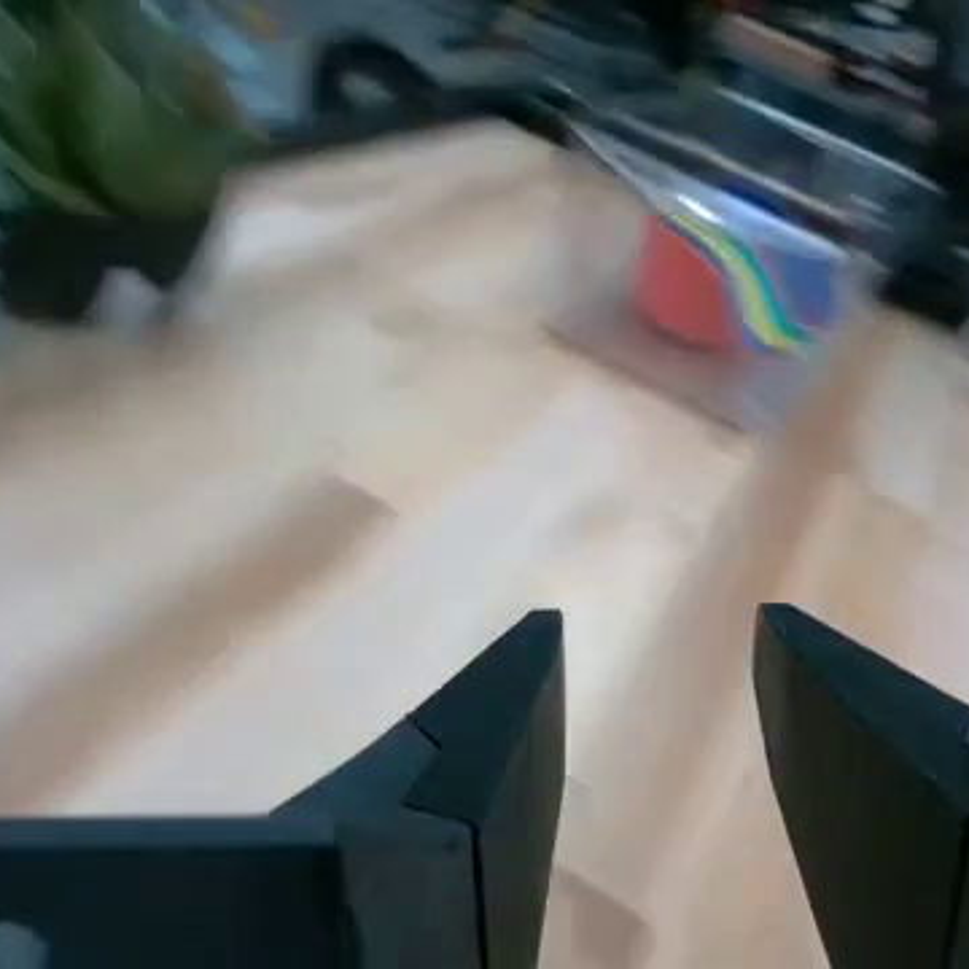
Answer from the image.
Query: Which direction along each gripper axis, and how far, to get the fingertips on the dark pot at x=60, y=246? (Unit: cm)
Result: Move 18.5 cm to the left, 3.5 cm up and 20.3 cm forward.
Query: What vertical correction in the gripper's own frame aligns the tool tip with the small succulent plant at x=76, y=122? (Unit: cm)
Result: Move the gripper 7.2 cm up.
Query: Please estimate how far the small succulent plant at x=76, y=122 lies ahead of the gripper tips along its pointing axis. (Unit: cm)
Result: 19.3 cm more.
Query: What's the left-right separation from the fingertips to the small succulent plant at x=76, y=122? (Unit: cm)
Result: About 16.6 cm to the left, I think.
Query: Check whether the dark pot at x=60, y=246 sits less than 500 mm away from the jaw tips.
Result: yep
